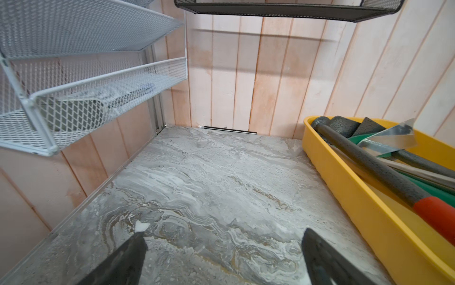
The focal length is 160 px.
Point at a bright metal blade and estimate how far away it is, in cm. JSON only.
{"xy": [398, 134], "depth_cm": 33.5}
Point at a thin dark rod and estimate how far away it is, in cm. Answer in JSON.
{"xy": [228, 129], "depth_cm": 48.0}
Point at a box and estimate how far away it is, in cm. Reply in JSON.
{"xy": [345, 197], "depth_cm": 24.4}
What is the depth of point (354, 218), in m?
0.229
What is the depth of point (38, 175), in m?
0.247
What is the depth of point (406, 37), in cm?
34.2
